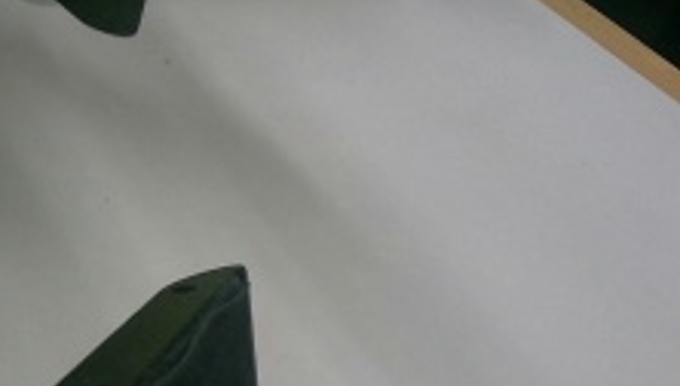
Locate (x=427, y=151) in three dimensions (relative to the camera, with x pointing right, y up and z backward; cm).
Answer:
(4.2, 1.9, -31.7)

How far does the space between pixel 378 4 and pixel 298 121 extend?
0.145 metres

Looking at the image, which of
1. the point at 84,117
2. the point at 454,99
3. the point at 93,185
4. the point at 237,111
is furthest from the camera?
the point at 454,99

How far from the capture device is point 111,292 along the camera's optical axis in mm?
223

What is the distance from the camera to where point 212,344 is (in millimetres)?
81

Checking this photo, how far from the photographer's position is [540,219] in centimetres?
29.4

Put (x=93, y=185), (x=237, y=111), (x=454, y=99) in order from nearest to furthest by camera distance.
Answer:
(x=93, y=185), (x=237, y=111), (x=454, y=99)

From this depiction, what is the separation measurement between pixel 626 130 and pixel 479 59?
0.317 feet

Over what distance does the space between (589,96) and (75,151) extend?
28.3cm

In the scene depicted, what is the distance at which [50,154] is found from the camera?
0.878 ft

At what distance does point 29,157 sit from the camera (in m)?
0.264

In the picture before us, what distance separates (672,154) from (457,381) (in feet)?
0.747

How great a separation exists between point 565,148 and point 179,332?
30.3 cm

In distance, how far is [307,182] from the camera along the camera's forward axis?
0.928ft

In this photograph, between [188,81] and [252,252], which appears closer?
[252,252]

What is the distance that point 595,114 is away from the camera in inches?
14.97

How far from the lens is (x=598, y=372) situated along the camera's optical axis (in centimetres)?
23.0

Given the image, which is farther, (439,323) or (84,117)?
(84,117)

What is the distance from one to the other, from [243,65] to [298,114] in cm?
4.3

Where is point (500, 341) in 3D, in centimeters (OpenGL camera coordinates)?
(5.9, -5.4, -23.4)

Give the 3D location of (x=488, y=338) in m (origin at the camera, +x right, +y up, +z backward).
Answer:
(0.054, -0.053, -0.234)

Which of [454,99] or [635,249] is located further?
[454,99]

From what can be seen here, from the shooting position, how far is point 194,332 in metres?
0.078
